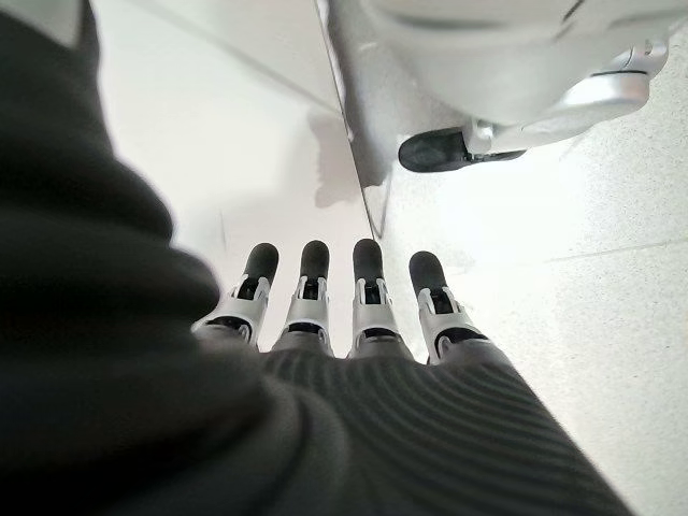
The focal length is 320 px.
The depth of the pale floor at (602, 215) is 44.5cm.
Of point (447, 174) and point (278, 62), the one farther from the camera is point (447, 174).
Looking through the camera, point (448, 226) is about 51.2cm away.
The photo places point (606, 443) at a depth of 48.8cm.
Seen from the camera, point (670, 149) lies at a depth of 40.7cm.
